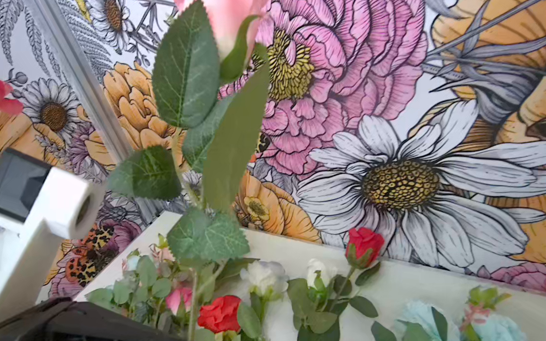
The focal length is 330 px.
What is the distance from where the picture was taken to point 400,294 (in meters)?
0.485

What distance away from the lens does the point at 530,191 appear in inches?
16.10

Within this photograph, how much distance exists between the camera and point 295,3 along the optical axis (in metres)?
0.434

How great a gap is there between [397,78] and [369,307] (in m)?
0.282

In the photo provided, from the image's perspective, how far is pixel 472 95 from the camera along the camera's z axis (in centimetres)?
39.1

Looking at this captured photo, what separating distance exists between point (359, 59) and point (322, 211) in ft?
0.829

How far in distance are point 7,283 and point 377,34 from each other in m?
0.410

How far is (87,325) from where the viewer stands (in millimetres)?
149

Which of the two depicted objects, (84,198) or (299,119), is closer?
(84,198)

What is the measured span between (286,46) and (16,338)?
42.8 centimetres

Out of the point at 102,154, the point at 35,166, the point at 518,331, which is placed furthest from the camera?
the point at 102,154

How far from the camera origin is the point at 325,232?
2.008 ft

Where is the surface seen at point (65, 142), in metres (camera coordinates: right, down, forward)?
(-0.459, -0.056, 0.690)

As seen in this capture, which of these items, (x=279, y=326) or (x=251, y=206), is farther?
(x=251, y=206)

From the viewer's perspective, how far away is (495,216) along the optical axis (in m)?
0.442

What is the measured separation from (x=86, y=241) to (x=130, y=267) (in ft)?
0.699

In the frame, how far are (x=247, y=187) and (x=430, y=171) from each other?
1.080 ft

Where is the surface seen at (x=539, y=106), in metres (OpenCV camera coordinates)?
(0.267, -0.056, 0.367)

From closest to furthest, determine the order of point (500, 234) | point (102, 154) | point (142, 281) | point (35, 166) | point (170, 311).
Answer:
point (35, 166), point (500, 234), point (170, 311), point (142, 281), point (102, 154)

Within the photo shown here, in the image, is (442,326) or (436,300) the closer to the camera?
(442,326)

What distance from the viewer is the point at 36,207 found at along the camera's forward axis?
150 mm

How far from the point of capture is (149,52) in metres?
0.599

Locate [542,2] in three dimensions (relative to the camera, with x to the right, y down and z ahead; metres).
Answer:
(0.234, -0.134, 0.332)
